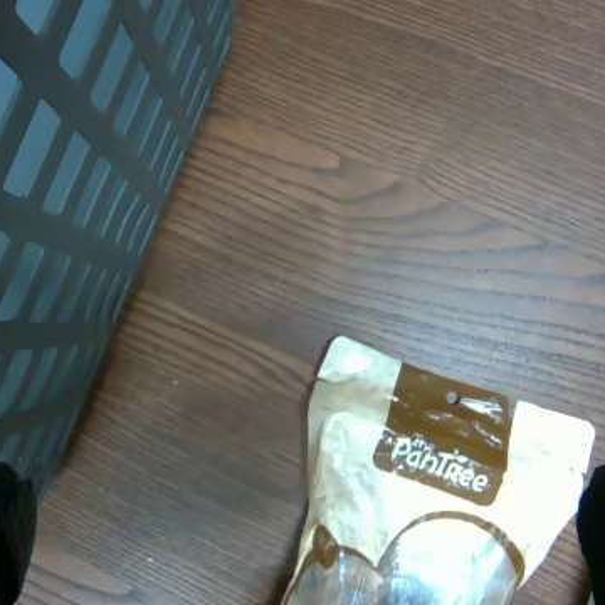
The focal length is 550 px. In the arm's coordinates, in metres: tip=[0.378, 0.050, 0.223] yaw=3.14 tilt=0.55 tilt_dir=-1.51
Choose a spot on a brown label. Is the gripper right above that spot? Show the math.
Brown label: pixel (444, 444)
Going straight down, the gripper lands at: (299, 399)
Error right in the picture ~ 0.080 m
Error up in the picture ~ -0.023 m
Picture right, in the arm's axes = (cos(yaw), sin(yaw)) = (cos(3.14), sin(3.14)) = (-1.000, 0.002)
Picture up, in the arm's axes = (-sin(yaw), cos(yaw)) = (-0.002, -1.000)
Move = error right * picture right + error up * picture up = 0.080 * (-1.000, 0.002) + (-0.023) * (-0.002, -1.000) = (-0.080, 0.023) m
Target = tip + move = (0.378, 0.050) + (-0.080, 0.023) = (0.298, 0.073) m
Distance to move = sqrt((-0.080)**2 + 0.023**2) = 0.083 m
Lined up (within 0.02 m)? 0.083 >= 0.02, so no
